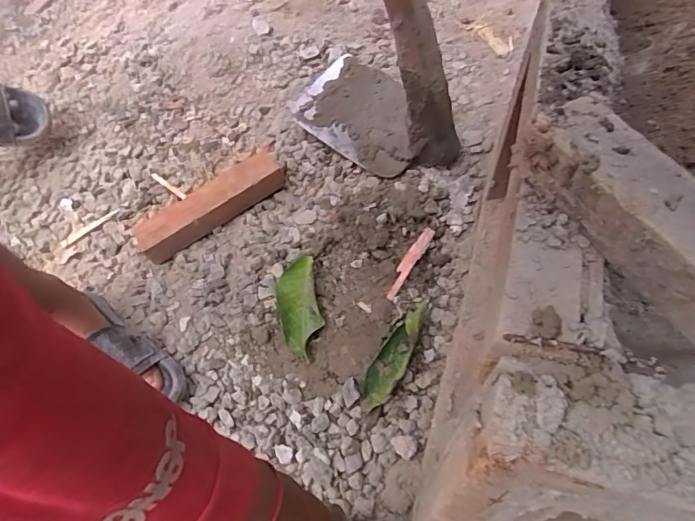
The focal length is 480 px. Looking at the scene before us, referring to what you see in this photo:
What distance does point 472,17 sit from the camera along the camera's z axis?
0.91 metres

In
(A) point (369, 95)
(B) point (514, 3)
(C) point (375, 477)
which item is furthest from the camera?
(B) point (514, 3)

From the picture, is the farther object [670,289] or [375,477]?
[375,477]

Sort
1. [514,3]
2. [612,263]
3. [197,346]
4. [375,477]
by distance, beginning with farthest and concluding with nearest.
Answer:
[514,3], [197,346], [375,477], [612,263]

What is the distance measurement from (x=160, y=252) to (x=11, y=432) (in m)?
0.54

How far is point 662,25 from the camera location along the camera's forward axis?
79.6cm

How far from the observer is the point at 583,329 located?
228 mm

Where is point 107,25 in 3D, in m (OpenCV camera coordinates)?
(-0.498, -0.490, 1.017)

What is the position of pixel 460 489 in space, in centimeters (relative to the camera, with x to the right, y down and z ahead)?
(6.5, 13.1, 27.4)

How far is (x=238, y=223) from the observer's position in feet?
2.37

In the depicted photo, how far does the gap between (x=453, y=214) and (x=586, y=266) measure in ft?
1.39

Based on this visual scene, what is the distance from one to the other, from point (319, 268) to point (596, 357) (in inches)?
17.84

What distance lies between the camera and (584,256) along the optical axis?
25.5cm

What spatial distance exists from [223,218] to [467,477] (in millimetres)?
546

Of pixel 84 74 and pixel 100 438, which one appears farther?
pixel 84 74

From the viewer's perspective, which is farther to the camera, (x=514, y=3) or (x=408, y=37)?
(x=514, y=3)

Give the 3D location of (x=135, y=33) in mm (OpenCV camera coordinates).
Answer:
(-422, -451, 971)

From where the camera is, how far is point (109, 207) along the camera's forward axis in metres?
0.82

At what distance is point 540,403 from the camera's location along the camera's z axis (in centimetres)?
21.1

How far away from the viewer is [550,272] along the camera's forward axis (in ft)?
0.82

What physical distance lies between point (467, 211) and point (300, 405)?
343mm

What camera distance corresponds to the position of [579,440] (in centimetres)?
20.1

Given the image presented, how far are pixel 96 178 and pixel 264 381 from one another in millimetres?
523
